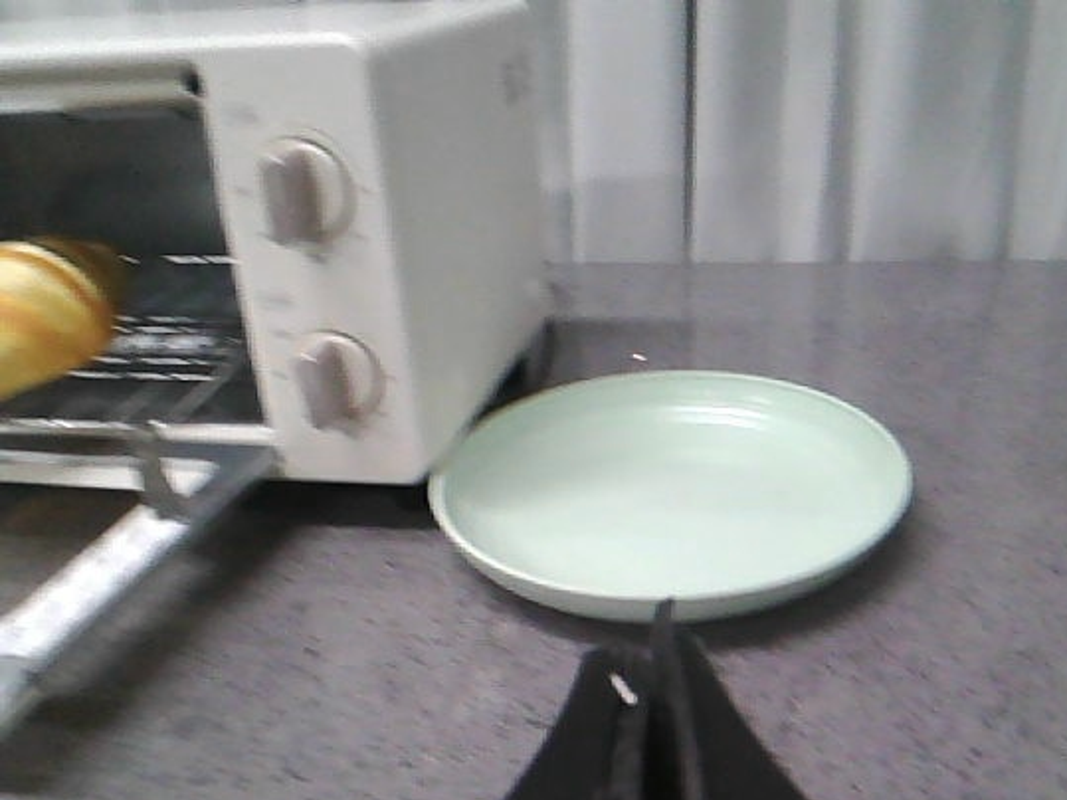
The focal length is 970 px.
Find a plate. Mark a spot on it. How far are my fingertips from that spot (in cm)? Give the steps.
Where the fingertips would meet: at (652, 720), depth ≈ 11.7 cm
Plate: at (723, 494), depth ≈ 43.3 cm
Forward = object depth - fingertip depth = 43.3 - 11.7 = 31.6 cm
Right of the fingertips ≈ 4.0 cm
Down from the fingertips ≈ -1.3 cm
Total distance = √(forward² + right² + down²) = √(31.6² + 4.0² + (-1.3)²) = 31.9 cm
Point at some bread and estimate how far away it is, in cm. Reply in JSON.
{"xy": [60, 282], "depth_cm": 39.6}
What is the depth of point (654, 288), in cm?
70.8
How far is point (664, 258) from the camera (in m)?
0.767
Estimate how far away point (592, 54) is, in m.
0.702
